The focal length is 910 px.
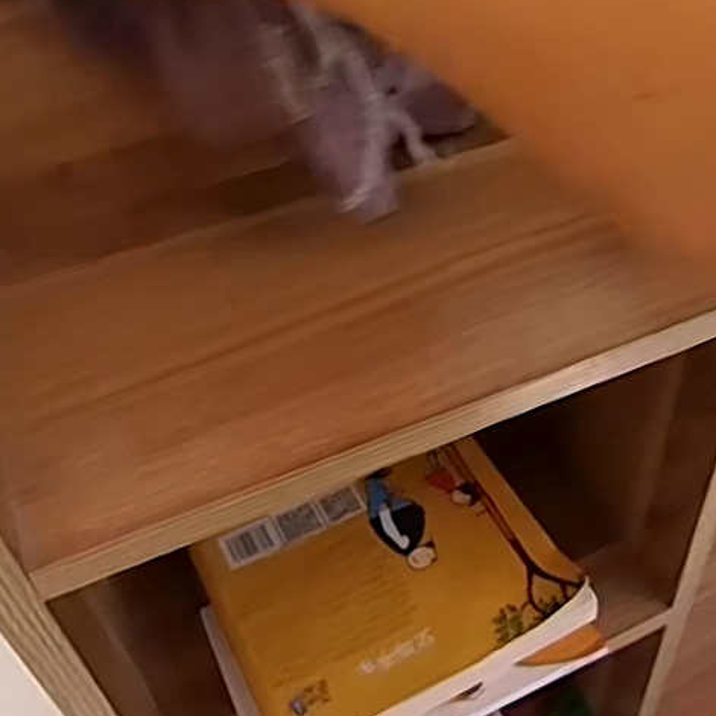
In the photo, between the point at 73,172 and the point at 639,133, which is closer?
the point at 639,133

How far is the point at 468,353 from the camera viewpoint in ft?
1.12

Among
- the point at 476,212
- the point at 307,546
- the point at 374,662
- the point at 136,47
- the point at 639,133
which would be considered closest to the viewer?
the point at 639,133

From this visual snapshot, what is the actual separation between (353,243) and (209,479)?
13.3 centimetres

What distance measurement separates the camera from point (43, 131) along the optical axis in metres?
0.42

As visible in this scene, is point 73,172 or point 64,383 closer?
point 64,383

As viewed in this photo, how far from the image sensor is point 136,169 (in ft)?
1.40

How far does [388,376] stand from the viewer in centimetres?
34.0

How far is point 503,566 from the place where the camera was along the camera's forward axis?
51.7cm

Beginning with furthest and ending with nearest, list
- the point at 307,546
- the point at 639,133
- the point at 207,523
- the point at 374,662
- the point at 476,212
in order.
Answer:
the point at 307,546 → the point at 374,662 → the point at 476,212 → the point at 207,523 → the point at 639,133

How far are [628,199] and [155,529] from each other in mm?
177

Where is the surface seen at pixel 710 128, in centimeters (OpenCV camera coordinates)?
(8.6, -5.5, 22.0)

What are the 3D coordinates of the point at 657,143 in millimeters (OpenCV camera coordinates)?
(75, -53, 227)

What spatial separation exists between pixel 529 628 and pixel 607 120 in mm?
328

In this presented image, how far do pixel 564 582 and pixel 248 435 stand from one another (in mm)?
251

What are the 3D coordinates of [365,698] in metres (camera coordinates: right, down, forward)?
(0.004, 0.180, 0.469)

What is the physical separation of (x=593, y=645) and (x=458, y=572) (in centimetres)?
8.7

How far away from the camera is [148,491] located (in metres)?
0.30

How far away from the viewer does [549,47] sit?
23.1cm

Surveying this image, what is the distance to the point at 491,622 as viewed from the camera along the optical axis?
49.0cm

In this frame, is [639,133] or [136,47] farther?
[136,47]

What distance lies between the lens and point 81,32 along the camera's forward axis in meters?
0.34

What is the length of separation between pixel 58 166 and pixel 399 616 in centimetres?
28.3
